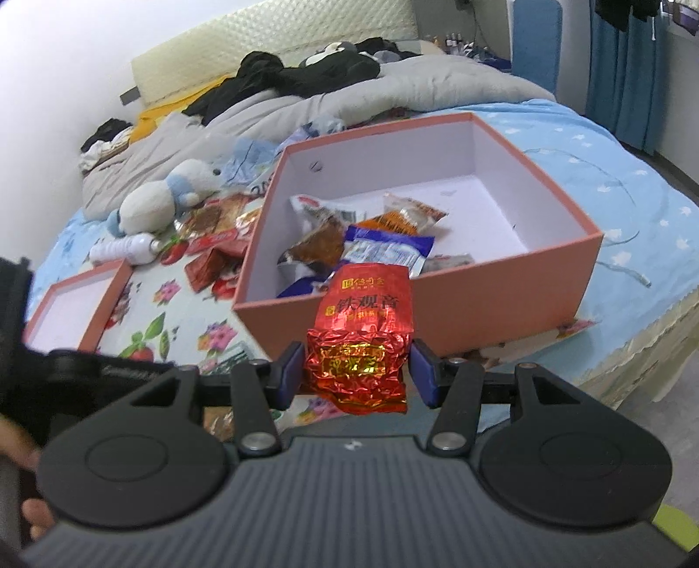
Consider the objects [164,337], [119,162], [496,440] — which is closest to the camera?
[496,440]

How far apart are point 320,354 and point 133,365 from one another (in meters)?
0.119

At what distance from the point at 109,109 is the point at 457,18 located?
2.510m

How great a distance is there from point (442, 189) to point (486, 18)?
184.2 cm

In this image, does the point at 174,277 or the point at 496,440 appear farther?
the point at 174,277

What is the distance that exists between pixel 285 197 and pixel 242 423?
401 millimetres

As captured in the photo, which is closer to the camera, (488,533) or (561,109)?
(488,533)

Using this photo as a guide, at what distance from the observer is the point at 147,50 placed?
4.625 feet

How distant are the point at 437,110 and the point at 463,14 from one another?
1569 mm

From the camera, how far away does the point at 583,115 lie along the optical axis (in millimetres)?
1766

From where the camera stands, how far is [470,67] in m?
0.826

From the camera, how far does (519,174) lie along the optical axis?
34.7cm

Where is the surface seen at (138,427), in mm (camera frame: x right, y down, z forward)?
(-46, 33, 52)

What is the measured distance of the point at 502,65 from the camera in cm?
149.9

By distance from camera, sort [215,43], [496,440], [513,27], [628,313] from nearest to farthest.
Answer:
1. [496,440]
2. [628,313]
3. [513,27]
4. [215,43]

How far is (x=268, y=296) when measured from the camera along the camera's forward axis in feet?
1.019

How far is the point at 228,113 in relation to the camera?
829 mm

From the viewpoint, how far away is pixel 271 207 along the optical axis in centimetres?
37.3

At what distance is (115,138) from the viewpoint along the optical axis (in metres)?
1.549

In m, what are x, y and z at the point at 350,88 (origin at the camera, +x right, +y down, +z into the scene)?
(-0.014, -0.495, 0.786)

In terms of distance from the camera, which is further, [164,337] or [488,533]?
[164,337]

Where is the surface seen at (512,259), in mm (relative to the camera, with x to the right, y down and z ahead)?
(113, -8, 214)

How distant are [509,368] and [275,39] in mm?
2076
